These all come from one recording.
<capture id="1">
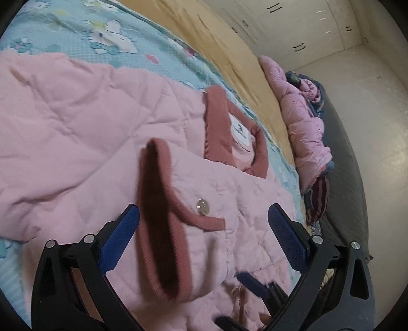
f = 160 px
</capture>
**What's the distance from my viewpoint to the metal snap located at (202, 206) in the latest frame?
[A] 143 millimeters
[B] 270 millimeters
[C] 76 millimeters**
[A] 143 millimeters

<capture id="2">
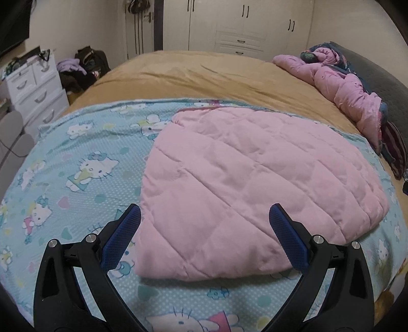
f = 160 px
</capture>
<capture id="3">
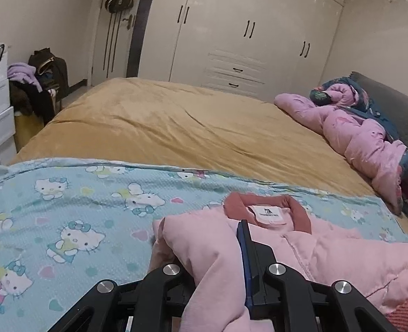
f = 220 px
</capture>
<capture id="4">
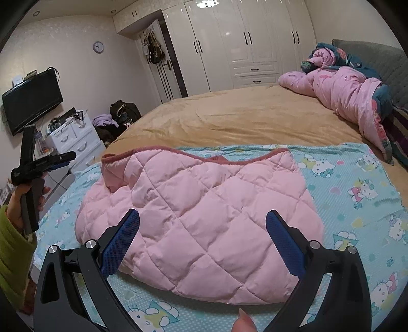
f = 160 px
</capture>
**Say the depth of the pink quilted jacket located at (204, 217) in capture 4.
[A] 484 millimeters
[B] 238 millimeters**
[B] 238 millimeters

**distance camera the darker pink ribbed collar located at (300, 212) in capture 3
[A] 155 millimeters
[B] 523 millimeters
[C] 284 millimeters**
[B] 523 millimeters

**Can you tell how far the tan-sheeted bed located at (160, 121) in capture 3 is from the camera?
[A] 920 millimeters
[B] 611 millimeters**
[A] 920 millimeters

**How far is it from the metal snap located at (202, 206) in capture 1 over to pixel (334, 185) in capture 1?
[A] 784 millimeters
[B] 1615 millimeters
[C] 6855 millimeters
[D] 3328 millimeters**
[B] 1615 millimeters

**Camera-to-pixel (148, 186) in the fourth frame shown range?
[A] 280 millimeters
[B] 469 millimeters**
[A] 280 millimeters

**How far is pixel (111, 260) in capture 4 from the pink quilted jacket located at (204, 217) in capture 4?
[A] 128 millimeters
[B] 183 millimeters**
[B] 183 millimeters

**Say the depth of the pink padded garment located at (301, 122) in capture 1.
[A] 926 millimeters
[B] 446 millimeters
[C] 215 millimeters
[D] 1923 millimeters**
[A] 926 millimeters

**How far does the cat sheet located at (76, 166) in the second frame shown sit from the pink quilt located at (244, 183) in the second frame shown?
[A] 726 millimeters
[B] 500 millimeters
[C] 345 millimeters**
[C] 345 millimeters

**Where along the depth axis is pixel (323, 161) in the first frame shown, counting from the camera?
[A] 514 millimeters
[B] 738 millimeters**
[B] 738 millimeters

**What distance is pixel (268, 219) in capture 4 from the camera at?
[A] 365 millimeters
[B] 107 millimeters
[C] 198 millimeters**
[B] 107 millimeters

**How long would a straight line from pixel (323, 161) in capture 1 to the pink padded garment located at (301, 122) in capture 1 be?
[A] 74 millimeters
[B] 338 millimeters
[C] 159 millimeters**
[B] 338 millimeters

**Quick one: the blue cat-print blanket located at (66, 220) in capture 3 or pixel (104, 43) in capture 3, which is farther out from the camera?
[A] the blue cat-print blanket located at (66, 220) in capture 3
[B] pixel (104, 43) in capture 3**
[B] pixel (104, 43) in capture 3

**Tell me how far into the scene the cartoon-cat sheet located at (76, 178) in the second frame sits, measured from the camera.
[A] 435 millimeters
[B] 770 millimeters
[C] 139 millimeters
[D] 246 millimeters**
[D] 246 millimeters

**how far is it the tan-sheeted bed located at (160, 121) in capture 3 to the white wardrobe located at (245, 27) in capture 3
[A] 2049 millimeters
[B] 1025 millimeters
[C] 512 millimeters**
[A] 2049 millimeters

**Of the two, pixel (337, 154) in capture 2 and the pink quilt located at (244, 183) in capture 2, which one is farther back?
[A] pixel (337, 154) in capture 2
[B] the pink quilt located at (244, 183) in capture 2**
[A] pixel (337, 154) in capture 2

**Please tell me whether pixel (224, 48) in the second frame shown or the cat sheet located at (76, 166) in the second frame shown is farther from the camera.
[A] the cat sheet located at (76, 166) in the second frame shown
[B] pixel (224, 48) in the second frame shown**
[B] pixel (224, 48) in the second frame shown

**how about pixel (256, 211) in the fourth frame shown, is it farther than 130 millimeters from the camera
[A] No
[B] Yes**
[B] Yes

